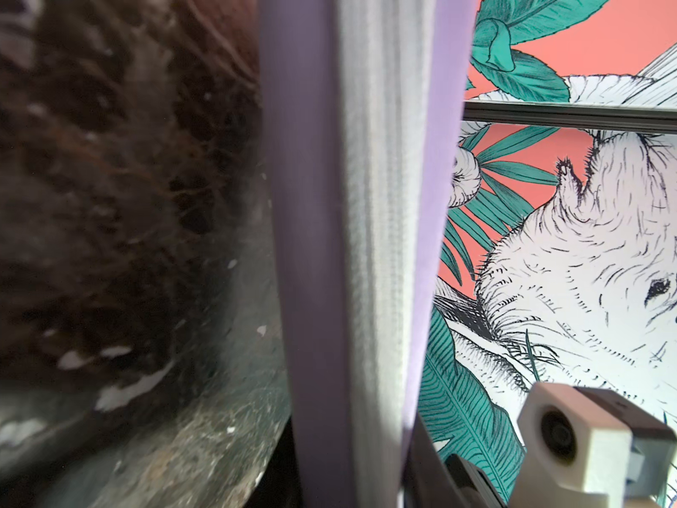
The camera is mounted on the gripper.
Query: Tell me the distance between the camera and point (240, 128). Use a full sentence.
Result: Point (240, 128) appears at a camera distance of 98 mm.
Query: What's the z-distance of point (85, 154) from the camera? Use a full sentence.
Result: Seen from the camera, point (85, 154) lies at a depth of 60 mm.
Query: Measure point (223, 453) to point (466, 146), straight line. Use a full sentence.
Result: A string stretched from point (223, 453) to point (466, 146) would measure 752 mm.
Query: closest to cam between point (543, 170) and point (158, 316)? Use a full sentence.
Result: Looking at point (543, 170) and point (158, 316), what sits nearer the lens is point (158, 316).
Query: For this photo, is point (466, 146) or point (223, 453) closer to the camera? Use a full sentence.
Result: Of point (466, 146) and point (223, 453), the lower depth value goes to point (223, 453).
Query: I'd like the distance from the camera to point (511, 195). Use a full sentence.
Result: Relative to the camera, point (511, 195) sits at a depth of 643 mm.
Query: How far is point (240, 128) from point (511, 195)? Use a full sentence.
Result: The distance separating point (240, 128) and point (511, 195) is roughly 702 mm.
